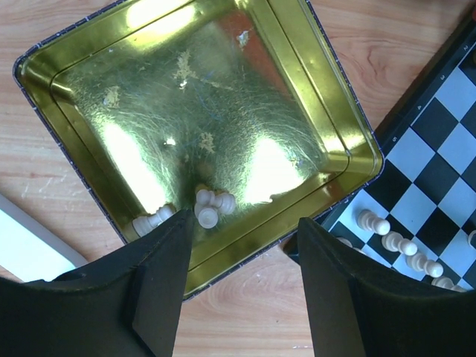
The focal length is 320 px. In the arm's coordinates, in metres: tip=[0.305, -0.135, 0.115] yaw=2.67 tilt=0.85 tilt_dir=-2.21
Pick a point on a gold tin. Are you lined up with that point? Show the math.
Gold tin: pixel (188, 93)
Going straight down, the gripper lands at: (224, 203)
Offset right in the image: about -0.026 m
Offset up in the image: about 0.080 m
Image right, in the arm's axes = (cos(yaw), sin(yaw)) = (cos(2.67), sin(2.67)) = (-0.891, 0.454)
Image up, in the arm's axes = (-sin(yaw), cos(yaw)) = (-0.454, -0.891)
Move = offset right * image right + offset up * image up = -0.026 * (-0.891, 0.454) + 0.080 * (-0.454, -0.891) = (-0.013, -0.083) m
New position = tip + move = (0.305, -0.135) + (-0.013, -0.083) = (0.292, -0.218) m
Length of the move = sqrt((-0.013)^2 + (-0.083)^2) = 0.084 m
Lined up (within 0.02 m)? 0.084 >= 0.02, so no
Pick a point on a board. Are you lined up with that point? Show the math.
Board: pixel (464, 181)
Going straight down, the gripper lands at: (224, 203)
Offset right in the image: about 0.204 m
Offset up in the image: about 0.018 m
Image right, in the arm's axes = (cos(yaw), sin(yaw)) = (cos(2.67), sin(2.67)) = (-0.891, 0.454)
Image up, in the arm's axes = (-sin(yaw), cos(yaw)) = (-0.454, -0.891)
Move = offset right * image right + offset up * image up = 0.204 * (-0.891, 0.454) + 0.018 * (-0.454, -0.891) = (-0.190, 0.077) m
New position = tip + move = (0.305, -0.135) + (-0.190, 0.077) = (0.115, -0.058) m
Length of the move = sqrt((-0.190)^2 + 0.077^2) = 0.205 m
Lined up (within 0.02 m)? 0.205 >= 0.02, so no
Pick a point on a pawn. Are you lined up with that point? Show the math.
Pawn: pixel (396, 243)
Going straight down, the gripper lands at: (224, 203)
Offset right in the image: about 0.135 m
Offset up in the image: about -0.031 m
Image right, in the arm's axes = (cos(yaw), sin(yaw)) = (cos(2.67), sin(2.67)) = (-0.891, 0.454)
Image up, in the arm's axes = (-sin(yaw), cos(yaw)) = (-0.454, -0.891)
Move = offset right * image right + offset up * image up = 0.135 * (-0.891, 0.454) + (-0.031) * (-0.454, -0.891) = (-0.106, 0.089) m
New position = tip + move = (0.305, -0.135) + (-0.106, 0.089) = (0.199, -0.046) m
Length of the move = sqrt((-0.106)^2 + 0.089^2) = 0.138 m
Lined up (within 0.02 m)? 0.138 >= 0.02, so no
